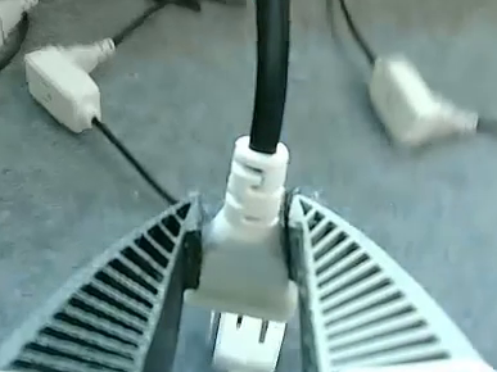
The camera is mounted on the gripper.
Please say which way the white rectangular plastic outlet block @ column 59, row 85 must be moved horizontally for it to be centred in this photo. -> right
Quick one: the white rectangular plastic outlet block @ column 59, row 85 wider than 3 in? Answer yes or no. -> no
